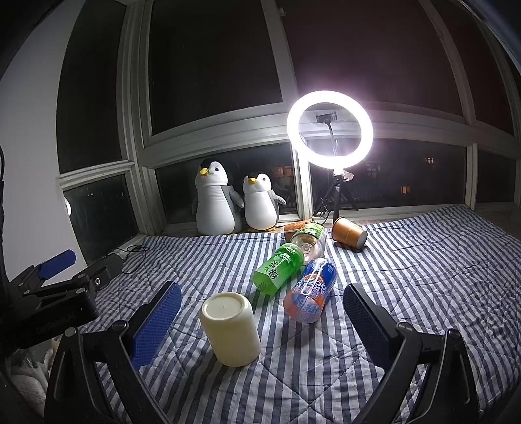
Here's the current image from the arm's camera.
How far should the jaws open to grab the brown paper cup seen at (348, 233)? (Unit: cm) 7 centimetres
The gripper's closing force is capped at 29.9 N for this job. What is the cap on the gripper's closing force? The gripper's closing force is capped at 29.9 N.
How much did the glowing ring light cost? I can't tell the ring light's price from the photo.
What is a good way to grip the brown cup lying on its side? Gently, so it isn't crushed
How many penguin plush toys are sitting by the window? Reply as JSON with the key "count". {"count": 2}
Is the orange-blue bottle seen at (311, 292) nearer the camera than the green bottle seen at (280, 267), or is it the reverse? the orange-blue bottle
i need the depth for the brown paper cup seen at (348, 233)
(Unit: cm) 50 centimetres
